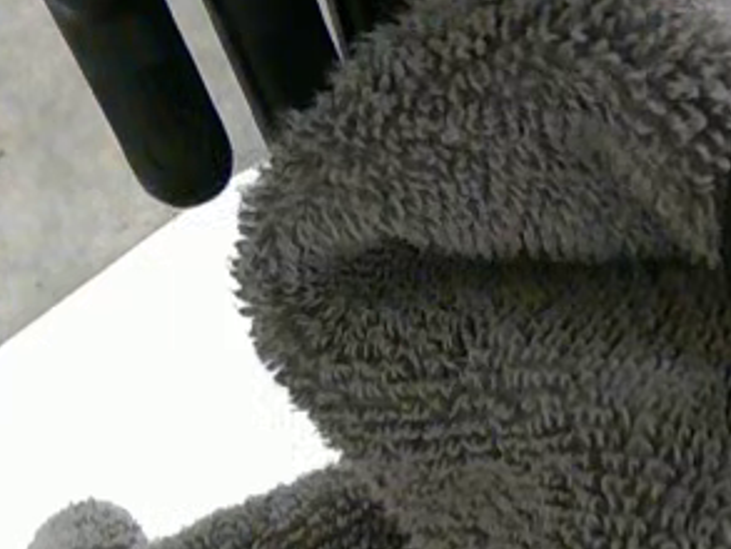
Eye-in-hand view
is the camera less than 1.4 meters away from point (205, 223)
yes
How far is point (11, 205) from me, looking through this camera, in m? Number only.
0.723
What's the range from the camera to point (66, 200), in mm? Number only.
762
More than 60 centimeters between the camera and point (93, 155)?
yes
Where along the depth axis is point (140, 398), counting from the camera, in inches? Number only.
19.0
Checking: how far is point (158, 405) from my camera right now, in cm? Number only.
46.2
